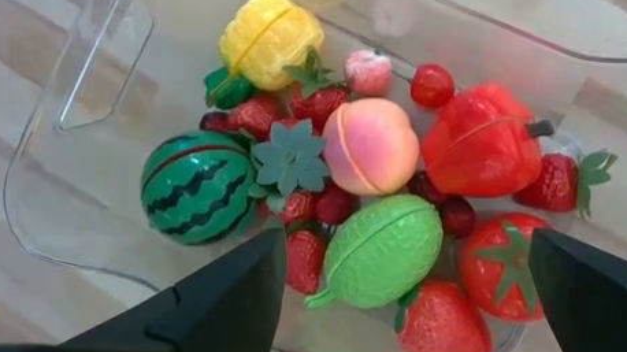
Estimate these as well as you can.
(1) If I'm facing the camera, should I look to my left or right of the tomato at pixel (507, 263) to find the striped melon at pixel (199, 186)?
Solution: Right
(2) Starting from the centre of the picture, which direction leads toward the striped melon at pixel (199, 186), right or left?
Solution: Left
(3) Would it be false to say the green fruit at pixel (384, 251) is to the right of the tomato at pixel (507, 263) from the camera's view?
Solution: Yes
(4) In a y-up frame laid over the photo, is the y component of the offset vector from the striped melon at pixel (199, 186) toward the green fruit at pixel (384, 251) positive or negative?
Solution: Negative
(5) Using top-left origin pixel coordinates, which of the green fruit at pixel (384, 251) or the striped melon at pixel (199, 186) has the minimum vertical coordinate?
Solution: The striped melon
